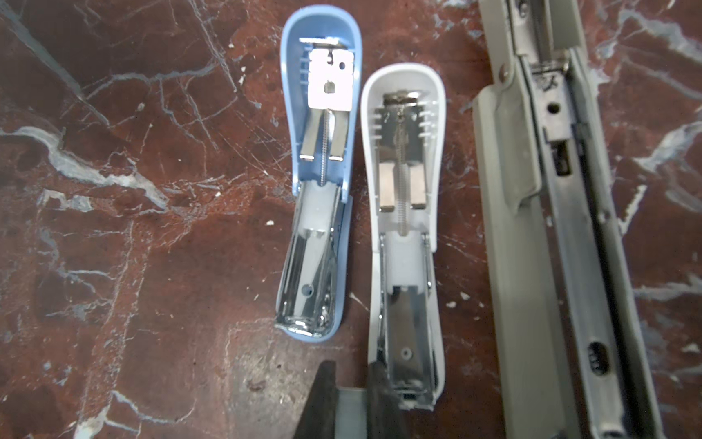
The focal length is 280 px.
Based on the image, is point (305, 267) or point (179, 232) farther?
point (179, 232)

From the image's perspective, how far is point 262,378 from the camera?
11.9cm

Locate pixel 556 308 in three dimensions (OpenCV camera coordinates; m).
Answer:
(0.063, 0.025, 0.085)

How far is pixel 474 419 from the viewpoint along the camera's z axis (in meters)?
0.10

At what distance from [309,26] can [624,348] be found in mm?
128

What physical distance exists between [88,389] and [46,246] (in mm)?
74

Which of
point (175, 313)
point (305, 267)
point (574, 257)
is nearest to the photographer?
point (574, 257)

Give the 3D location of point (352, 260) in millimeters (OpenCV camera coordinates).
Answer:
(0, 17, 119)

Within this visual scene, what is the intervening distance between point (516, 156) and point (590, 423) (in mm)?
75

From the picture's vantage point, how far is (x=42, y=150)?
0.15m

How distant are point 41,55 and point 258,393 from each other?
22.5 cm

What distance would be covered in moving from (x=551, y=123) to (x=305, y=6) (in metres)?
0.12

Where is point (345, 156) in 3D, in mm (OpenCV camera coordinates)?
(-2, -22, 103)

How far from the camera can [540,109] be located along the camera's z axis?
90 millimetres

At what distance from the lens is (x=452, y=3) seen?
0.13 meters

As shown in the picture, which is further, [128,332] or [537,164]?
[128,332]

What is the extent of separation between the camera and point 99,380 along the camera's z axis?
13.1 cm

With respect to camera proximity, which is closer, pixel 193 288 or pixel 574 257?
pixel 574 257

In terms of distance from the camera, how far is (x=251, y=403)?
11.8cm

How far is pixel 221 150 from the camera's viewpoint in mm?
136

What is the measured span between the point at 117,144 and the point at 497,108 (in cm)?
18.7

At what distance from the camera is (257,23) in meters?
0.14

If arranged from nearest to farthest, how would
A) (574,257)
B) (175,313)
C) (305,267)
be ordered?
1. (574,257)
2. (305,267)
3. (175,313)
